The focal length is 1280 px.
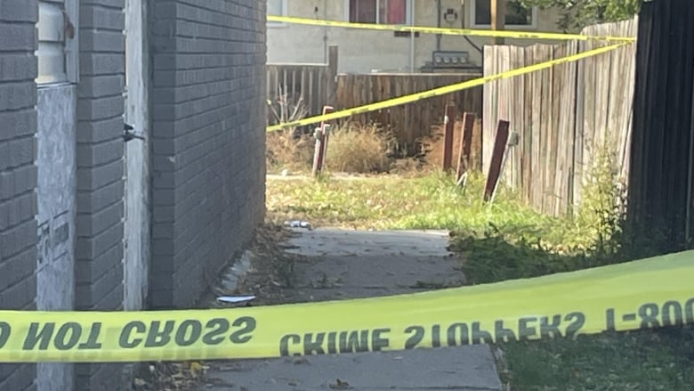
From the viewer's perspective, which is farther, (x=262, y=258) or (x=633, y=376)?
(x=262, y=258)

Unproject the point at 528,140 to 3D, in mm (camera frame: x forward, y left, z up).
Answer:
(14133, -2008, 609)

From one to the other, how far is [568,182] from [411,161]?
724cm

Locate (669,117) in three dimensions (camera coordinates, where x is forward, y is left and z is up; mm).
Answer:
(8062, -2030, 493)

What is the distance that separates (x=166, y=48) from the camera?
23.7 feet

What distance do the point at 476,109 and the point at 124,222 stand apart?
47.9ft

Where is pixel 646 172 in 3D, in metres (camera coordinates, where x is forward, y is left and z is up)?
(8.58, -2.01, 0.15)

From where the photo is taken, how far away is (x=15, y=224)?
4219mm

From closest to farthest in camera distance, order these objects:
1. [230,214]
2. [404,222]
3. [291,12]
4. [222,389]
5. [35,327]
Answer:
[35,327], [222,389], [230,214], [404,222], [291,12]

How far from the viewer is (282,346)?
3.10 m

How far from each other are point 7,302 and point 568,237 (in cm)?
798

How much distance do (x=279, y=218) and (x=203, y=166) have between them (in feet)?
17.6

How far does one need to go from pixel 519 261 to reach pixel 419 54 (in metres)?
16.8

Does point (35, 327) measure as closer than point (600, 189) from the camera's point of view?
Yes

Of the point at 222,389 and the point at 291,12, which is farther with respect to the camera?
the point at 291,12

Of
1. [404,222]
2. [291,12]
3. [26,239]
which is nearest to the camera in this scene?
[26,239]

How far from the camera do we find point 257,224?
12023 mm

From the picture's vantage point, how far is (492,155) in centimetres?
1454

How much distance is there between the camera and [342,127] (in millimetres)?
19625

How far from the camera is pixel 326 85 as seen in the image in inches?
832

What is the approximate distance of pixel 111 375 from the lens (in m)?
5.89

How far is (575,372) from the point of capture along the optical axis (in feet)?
22.6

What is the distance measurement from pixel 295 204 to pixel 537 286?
1186 centimetres
